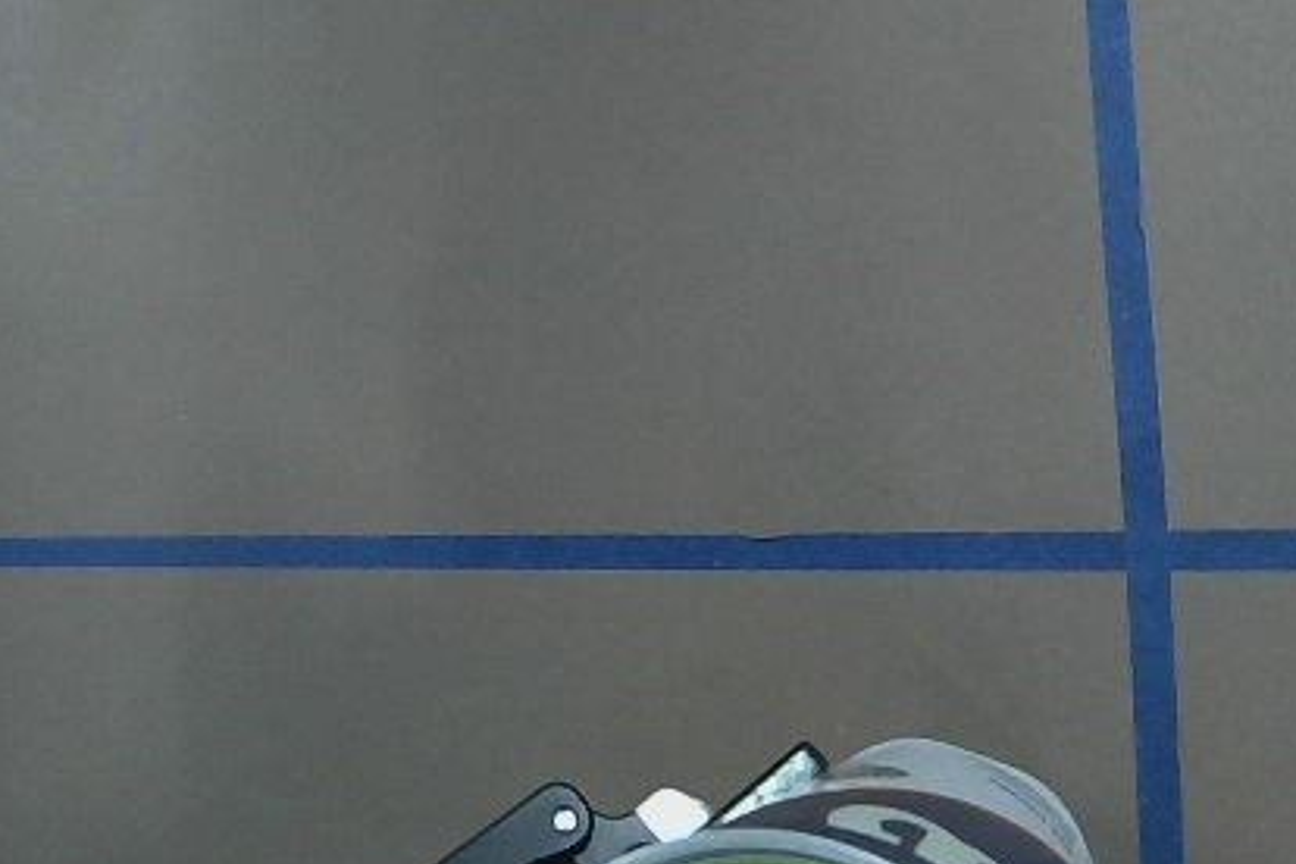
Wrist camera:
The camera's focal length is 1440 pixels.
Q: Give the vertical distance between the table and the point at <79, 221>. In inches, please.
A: 0.0 inches.
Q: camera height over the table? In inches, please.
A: 15.4 inches.
